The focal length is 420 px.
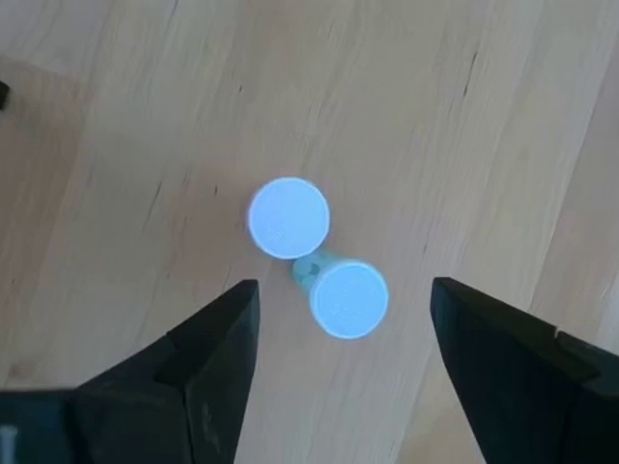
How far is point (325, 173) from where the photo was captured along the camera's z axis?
194 millimetres

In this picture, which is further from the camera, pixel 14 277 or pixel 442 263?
pixel 442 263

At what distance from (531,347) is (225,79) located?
16.0 cm

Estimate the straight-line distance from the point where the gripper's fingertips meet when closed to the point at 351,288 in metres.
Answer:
0.03

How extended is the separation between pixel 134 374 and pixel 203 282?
0.13m

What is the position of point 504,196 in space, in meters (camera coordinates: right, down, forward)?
(0.101, -0.019, 0.216)

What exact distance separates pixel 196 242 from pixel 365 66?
0.372 feet

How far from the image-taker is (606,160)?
0.23 m

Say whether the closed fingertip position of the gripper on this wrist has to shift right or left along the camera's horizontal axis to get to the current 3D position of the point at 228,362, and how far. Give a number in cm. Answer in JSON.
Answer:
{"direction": "left", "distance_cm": 2.4}

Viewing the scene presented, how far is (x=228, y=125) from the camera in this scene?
183mm

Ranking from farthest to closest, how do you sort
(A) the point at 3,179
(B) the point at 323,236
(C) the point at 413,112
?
(C) the point at 413,112, (A) the point at 3,179, (B) the point at 323,236

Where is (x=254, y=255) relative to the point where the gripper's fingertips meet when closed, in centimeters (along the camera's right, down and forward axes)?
(-3.4, -0.7, 8.1)

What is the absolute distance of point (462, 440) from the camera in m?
0.22

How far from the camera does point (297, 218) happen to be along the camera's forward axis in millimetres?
132

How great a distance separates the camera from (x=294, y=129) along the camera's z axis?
19.0cm

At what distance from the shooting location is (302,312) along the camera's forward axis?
0.20 meters

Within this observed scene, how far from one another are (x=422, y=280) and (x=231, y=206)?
0.10m

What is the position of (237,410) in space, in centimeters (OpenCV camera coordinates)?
(-1.5, 3.8, 8.8)

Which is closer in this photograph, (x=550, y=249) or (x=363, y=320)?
(x=363, y=320)

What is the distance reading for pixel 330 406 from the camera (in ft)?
0.67

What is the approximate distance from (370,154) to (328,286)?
0.09 metres

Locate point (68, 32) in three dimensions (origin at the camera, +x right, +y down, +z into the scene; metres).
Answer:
(-0.099, -0.082, 0.167)

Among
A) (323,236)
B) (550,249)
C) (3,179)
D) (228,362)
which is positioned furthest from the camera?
(550,249)

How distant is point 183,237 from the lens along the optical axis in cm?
18.2

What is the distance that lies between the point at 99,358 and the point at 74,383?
15 mm

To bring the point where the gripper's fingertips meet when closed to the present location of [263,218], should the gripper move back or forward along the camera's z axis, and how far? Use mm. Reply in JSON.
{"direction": "forward", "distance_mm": 20}

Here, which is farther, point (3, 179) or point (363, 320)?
point (3, 179)
